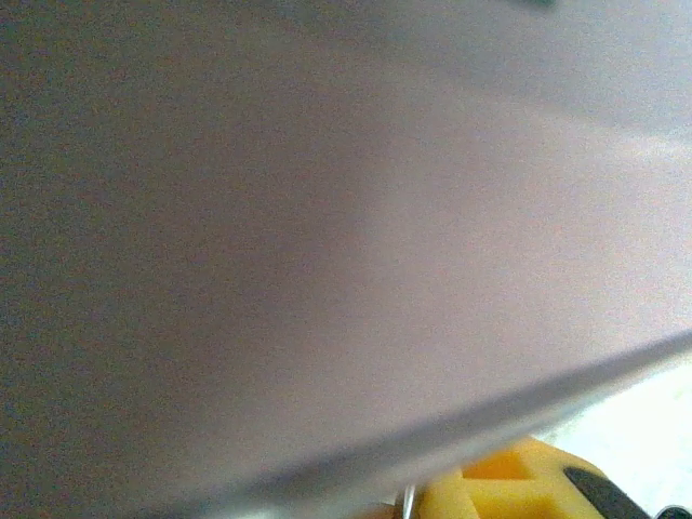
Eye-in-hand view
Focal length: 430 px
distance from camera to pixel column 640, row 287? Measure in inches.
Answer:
Maybe 8.4 inches.
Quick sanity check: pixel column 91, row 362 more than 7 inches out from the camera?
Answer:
no
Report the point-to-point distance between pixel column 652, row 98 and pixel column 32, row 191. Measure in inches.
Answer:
10.0 inches
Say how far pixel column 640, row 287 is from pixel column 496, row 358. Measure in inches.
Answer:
Around 4.5 inches.
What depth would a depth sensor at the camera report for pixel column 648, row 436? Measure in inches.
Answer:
It's roughly 10.3 inches from the lens.
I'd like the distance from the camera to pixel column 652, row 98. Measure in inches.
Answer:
I'd say 8.0 inches.
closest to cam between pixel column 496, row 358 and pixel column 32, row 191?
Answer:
It's pixel column 32, row 191.
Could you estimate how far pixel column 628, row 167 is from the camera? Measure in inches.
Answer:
7.8 inches, roughly.
